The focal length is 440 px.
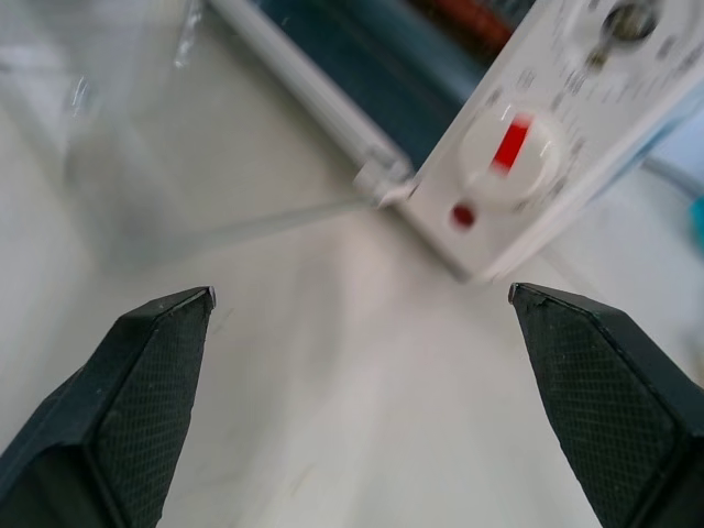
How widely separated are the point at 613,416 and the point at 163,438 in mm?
73

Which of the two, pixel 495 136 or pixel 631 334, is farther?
pixel 495 136

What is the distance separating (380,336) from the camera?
0.672 feet

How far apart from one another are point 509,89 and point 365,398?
0.149 meters

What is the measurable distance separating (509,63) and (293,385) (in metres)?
0.167

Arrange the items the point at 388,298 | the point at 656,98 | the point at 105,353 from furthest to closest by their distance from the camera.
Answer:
the point at 388,298 > the point at 656,98 > the point at 105,353

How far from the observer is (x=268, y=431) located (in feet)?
0.515

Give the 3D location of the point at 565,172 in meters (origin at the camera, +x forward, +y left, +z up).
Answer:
(0.184, -0.093, 0.039)

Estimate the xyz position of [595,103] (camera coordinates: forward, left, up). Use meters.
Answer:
(0.173, -0.100, 0.064)

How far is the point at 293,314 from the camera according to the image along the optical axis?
19.7cm

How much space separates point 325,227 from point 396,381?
0.096m

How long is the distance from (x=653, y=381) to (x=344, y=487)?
0.392 feet

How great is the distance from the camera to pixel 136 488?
65mm

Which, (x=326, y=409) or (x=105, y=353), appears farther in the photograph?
(x=326, y=409)

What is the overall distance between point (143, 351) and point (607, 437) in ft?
0.244

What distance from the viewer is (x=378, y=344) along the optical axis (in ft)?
0.659

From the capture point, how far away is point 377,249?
248mm

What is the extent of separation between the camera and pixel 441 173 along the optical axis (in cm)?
22.2

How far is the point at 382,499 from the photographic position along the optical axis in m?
0.154

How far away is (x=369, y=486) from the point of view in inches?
6.12

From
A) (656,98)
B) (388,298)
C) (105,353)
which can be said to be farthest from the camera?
(388,298)

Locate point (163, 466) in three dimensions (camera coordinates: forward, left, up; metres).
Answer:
(0.073, 0.031, -0.034)
